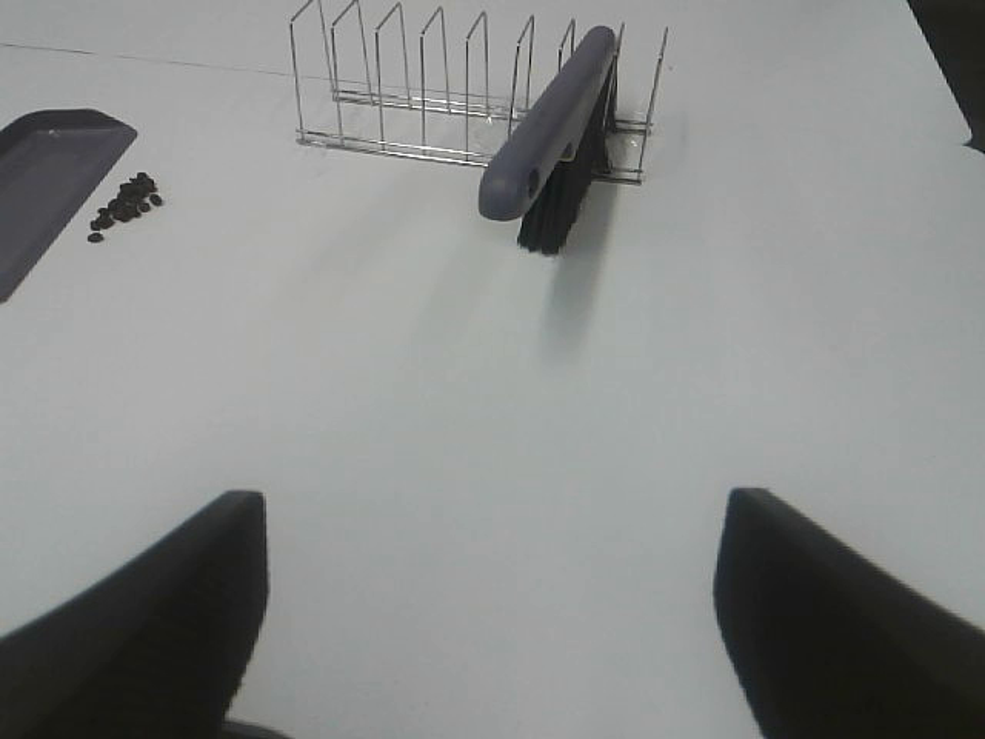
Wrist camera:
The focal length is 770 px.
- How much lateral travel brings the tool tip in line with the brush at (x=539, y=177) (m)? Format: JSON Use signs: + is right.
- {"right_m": 0.032}
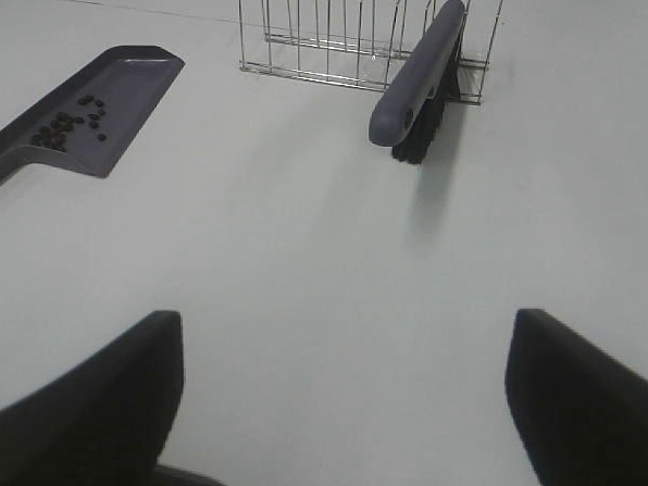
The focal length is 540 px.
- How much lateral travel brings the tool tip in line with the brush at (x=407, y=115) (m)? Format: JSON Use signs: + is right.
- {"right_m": 0.052}
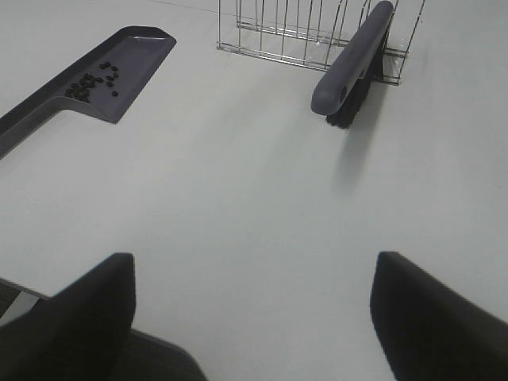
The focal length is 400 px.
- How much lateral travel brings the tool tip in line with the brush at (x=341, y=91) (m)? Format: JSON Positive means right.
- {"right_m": 0.090}
